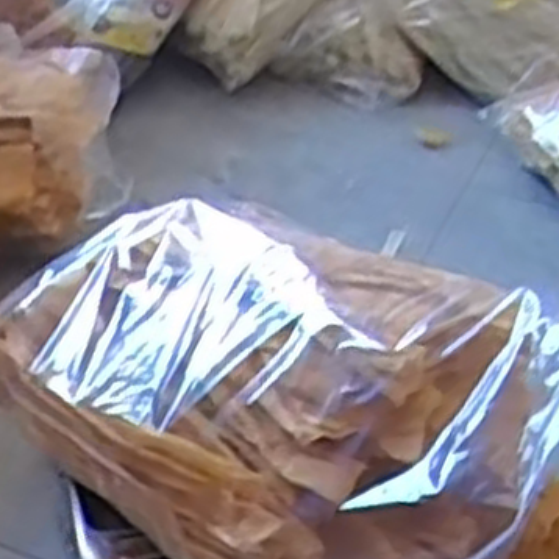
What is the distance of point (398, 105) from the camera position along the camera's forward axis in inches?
65.37

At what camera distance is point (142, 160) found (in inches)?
63.04

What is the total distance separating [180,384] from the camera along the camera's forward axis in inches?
33.94

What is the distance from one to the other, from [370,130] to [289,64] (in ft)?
0.511

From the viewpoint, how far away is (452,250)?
1456 mm

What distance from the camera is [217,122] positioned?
162.9 cm

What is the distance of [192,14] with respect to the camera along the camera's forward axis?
5.438 feet

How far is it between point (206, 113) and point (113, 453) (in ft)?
2.729

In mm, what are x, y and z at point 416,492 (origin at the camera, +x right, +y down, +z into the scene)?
(84, 131, 725)

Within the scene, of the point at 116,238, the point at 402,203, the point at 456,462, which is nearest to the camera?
the point at 456,462

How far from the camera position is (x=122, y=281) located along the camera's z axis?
0.948m

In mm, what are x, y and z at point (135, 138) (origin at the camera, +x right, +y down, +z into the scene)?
(-189, -183, 1587)

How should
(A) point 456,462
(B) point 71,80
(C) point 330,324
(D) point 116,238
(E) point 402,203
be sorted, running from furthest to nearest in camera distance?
(E) point 402,203
(B) point 71,80
(D) point 116,238
(C) point 330,324
(A) point 456,462

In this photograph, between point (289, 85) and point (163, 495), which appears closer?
point (163, 495)

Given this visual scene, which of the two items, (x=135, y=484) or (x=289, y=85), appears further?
(x=289, y=85)

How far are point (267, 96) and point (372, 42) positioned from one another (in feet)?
0.539

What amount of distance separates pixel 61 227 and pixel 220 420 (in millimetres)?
542

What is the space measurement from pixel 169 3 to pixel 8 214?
1.563 feet

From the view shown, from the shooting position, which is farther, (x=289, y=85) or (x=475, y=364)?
(x=289, y=85)

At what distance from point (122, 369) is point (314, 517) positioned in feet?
0.611

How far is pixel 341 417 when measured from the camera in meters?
0.789

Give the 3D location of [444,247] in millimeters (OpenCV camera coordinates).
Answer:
(199, -38, 1446)

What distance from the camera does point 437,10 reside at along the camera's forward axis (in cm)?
167.2
